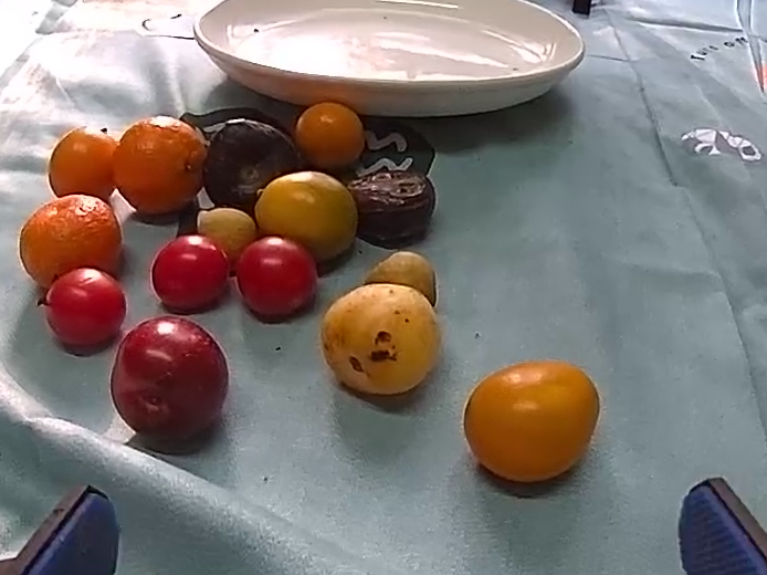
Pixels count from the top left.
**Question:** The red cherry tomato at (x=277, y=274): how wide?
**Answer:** 30 mm.

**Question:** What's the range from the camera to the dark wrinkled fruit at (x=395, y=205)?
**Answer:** 289 mm.

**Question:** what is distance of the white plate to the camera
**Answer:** 468 mm.

